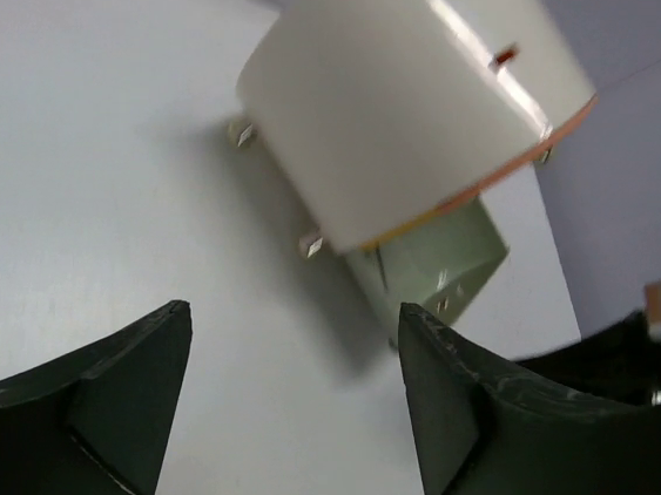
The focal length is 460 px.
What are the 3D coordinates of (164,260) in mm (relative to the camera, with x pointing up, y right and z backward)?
(-11, -134, -366)

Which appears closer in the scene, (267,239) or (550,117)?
(550,117)

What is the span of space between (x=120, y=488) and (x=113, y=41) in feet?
1.342

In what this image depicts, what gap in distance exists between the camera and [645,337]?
342 millimetres

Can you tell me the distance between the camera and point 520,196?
0.789 m

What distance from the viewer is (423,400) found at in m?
0.115

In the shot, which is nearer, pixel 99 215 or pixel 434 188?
pixel 434 188

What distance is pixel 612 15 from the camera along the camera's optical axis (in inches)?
25.55

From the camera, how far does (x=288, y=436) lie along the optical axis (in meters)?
0.387

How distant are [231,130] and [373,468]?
0.347 meters

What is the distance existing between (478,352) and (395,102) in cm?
21.8

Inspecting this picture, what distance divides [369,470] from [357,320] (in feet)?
0.469

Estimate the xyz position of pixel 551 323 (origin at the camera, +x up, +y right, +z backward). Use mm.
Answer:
(-117, 341, -721)

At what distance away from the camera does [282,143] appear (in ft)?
1.185

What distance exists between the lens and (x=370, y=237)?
34.9 centimetres

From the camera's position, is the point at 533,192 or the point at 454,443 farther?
the point at 533,192

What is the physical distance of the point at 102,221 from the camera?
345 mm

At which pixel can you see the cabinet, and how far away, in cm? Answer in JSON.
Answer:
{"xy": [412, 103], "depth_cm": 28.3}
